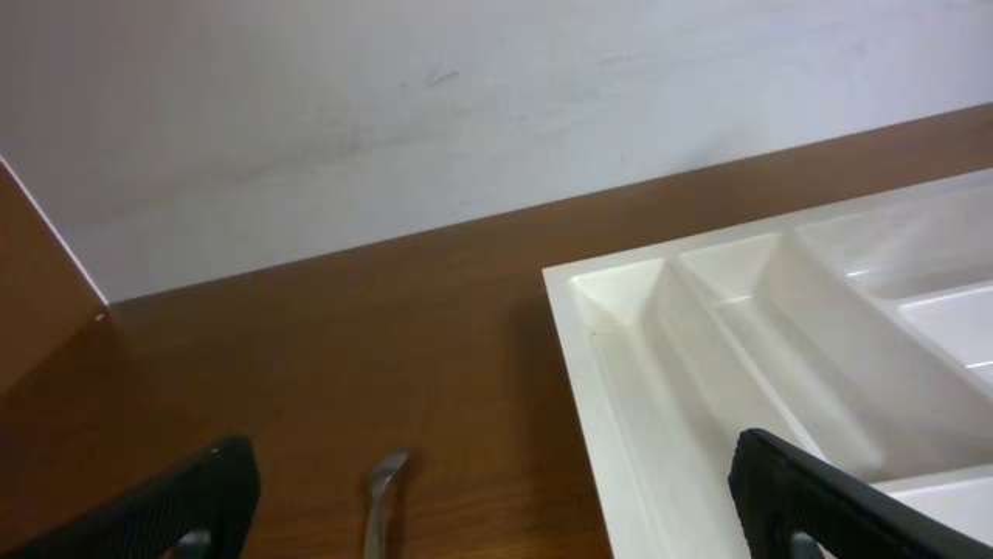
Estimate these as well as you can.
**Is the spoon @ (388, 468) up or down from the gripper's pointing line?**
It's down in the gripper's frame.

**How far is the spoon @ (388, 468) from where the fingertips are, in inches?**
9.7 inches from the fingertips.

